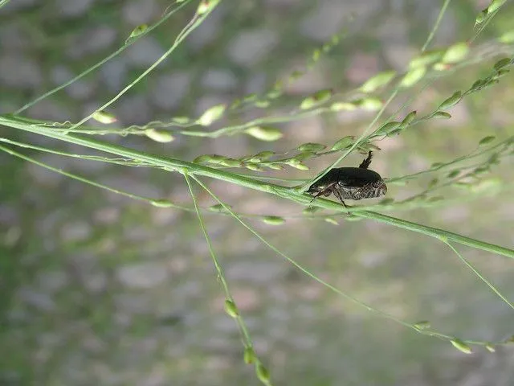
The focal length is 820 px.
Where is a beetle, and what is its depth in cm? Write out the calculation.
Pixel: (350, 182)
Edge pixels: (308, 188), (382, 179)
Span in the image = √((382 − 308)² + (188 − 179)²) = 75 px
Real span ≈ 1.1 cm
Depth = focal length × real span ÷ span in the image = 820 × 1.1 ÷ 75 = 12.0 cm
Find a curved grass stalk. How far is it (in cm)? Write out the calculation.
Pixel: (332, 286)
Edge pixels: (194, 178), (500, 342)
Span in the image = √((500 − 194)² + (342 − 178)²) = 347 px
Real span ≈ 4.5 cm
Depth = focal length × real span ÷ span in the image = 820 × 4.5 ÷ 347 = 10.6 cm
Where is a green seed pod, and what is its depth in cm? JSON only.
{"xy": [264, 133], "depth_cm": 9.9}
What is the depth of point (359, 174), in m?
0.118
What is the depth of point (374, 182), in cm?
11.7
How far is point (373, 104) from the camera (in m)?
0.092
